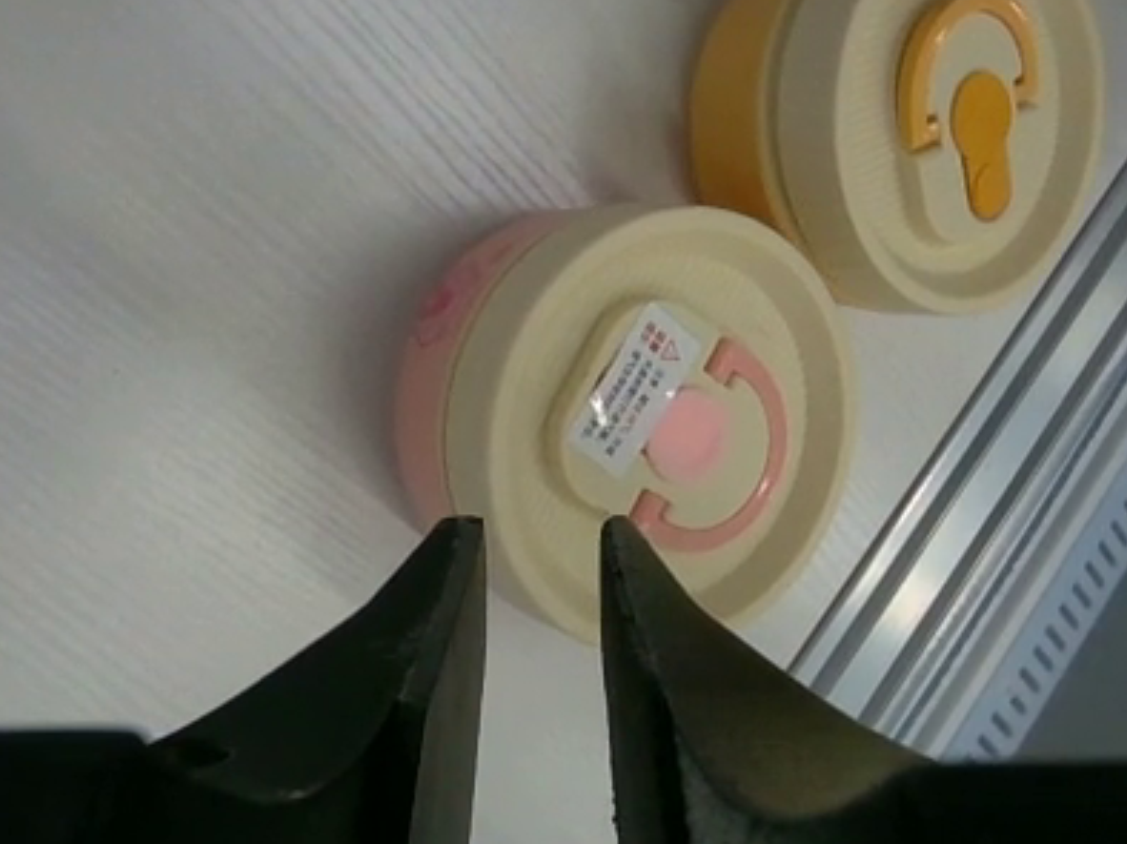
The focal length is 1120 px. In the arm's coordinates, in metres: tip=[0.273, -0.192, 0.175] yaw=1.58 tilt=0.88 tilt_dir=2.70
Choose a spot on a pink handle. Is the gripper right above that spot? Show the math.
Pink handle: pixel (730, 359)
Where the gripper would land: (251, 419)
Error right in the picture ≈ 0.108 m
Error up in the picture ≈ 0.016 m
Picture right, in the arm's axes = (cos(yaw), sin(yaw)) = (cos(1.58), sin(1.58)) = (-0.009, 1.000)
Picture up, in the arm's axes = (-sin(yaw), cos(yaw)) = (-1.000, -0.009)
Move = error right × picture right + error up × picture up = 0.108 × (-0.009, 1.000) + 0.016 × (-1.000, -0.009) = (-0.017, 0.108) m
Target = tip + move = (0.273, -0.192) + (-0.017, 0.108) = (0.256, -0.084) m
Distance to move = √((-0.017)² + 0.108²) = 0.109 m
Lined up (within 0.02 m)? 0.109 ≥ 0.02, so no
